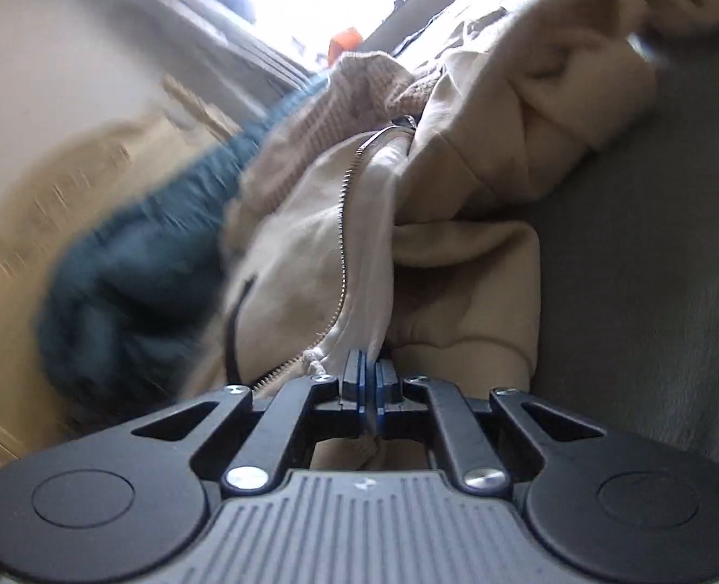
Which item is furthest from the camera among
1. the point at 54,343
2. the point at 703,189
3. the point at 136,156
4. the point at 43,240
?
the point at 136,156

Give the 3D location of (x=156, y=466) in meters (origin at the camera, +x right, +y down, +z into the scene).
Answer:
(-0.036, 0.032, 0.060)

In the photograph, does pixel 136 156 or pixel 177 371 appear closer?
pixel 177 371

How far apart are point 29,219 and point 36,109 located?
644 mm

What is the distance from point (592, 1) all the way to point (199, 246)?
94.6 centimetres

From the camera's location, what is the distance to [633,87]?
0.12 m

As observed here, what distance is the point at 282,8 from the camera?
7.307 ft

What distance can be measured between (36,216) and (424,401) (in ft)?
5.21

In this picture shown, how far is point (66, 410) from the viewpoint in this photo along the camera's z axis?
0.95 meters

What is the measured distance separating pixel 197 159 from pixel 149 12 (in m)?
1.54

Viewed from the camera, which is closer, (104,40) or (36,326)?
(36,326)

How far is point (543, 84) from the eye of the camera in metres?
0.14

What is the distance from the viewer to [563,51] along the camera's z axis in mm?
128

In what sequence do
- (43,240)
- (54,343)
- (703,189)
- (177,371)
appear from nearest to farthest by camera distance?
(703,189), (177,371), (54,343), (43,240)

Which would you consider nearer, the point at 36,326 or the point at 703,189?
the point at 703,189

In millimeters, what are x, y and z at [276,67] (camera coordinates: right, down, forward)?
(-461, -1218, 1913)

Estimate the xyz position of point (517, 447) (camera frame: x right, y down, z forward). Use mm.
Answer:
(32, 32, 74)

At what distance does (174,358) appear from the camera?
78.2 centimetres

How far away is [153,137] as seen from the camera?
5.098 ft

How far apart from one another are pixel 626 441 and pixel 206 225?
1014 millimetres

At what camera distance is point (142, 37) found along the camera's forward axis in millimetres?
1776

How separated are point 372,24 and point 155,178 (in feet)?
5.12

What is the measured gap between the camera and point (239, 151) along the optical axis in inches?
43.32
